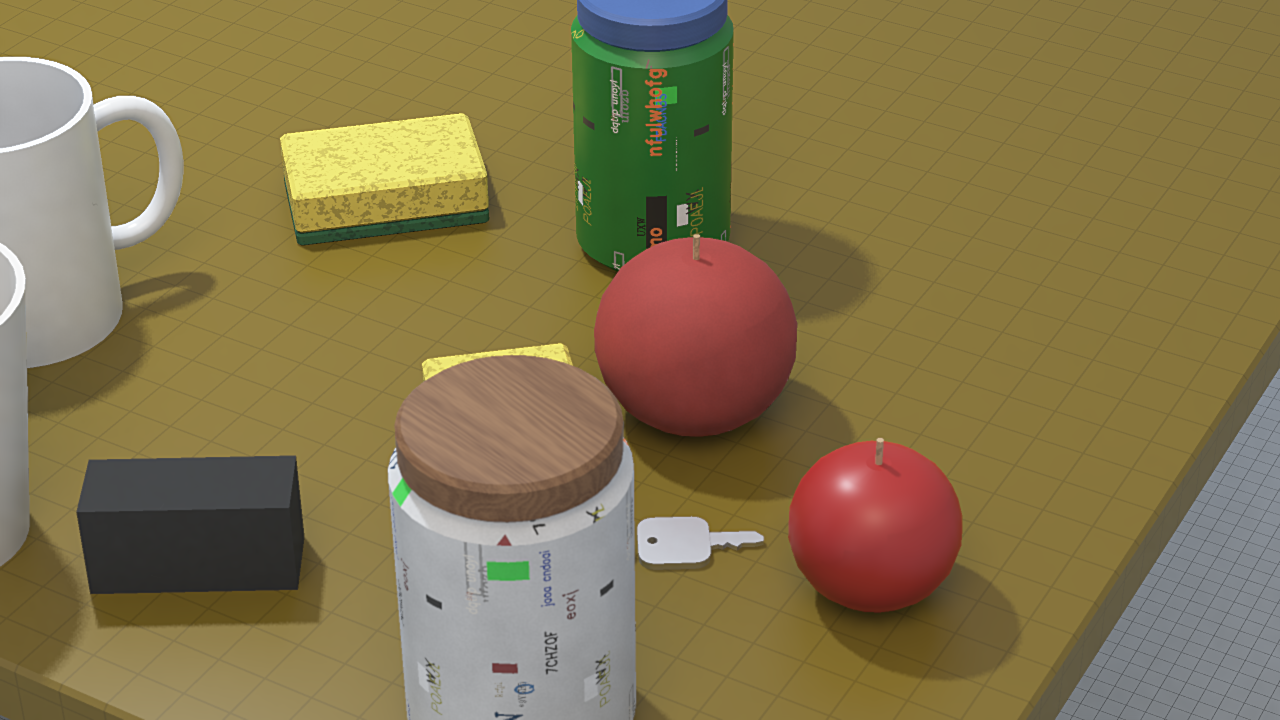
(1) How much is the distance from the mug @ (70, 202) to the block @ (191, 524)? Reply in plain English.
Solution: ~17.3cm
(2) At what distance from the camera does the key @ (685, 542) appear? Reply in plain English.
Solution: Close to 97.6cm.
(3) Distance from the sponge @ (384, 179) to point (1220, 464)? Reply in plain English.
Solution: roughly 108.0cm
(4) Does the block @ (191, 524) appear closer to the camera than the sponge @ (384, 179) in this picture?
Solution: Yes.
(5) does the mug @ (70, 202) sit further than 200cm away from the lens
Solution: No.
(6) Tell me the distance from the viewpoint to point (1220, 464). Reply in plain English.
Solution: I'd estimate 204.9cm.
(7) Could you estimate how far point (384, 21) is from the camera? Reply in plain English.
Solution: Looks like 131.4cm.
